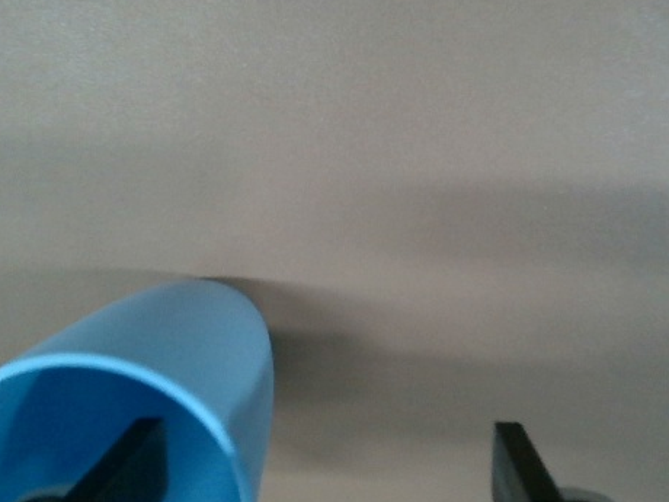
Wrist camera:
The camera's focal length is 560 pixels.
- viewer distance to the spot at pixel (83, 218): 0.233 m.
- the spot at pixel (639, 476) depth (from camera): 0.244 m.
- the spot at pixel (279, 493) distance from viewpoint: 0.258 m.
